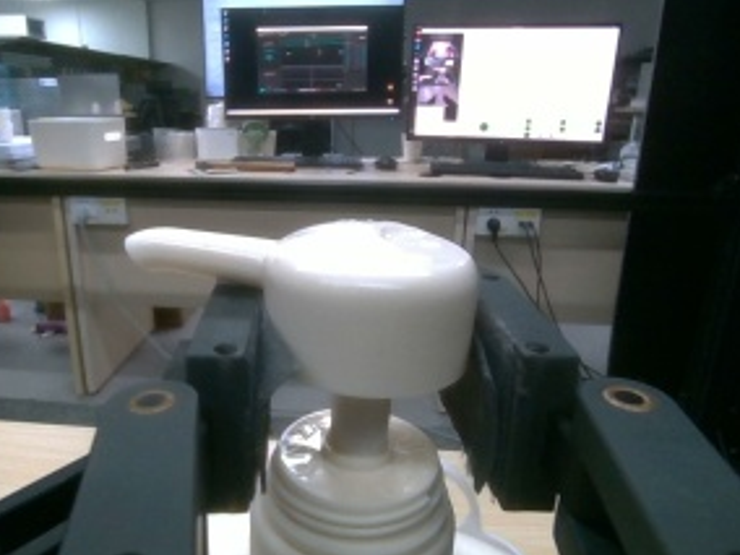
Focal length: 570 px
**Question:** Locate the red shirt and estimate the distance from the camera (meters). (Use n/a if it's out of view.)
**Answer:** n/a

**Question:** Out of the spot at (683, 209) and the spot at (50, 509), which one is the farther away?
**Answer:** The spot at (683, 209)

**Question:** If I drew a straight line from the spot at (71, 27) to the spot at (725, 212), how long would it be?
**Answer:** 4.92 m

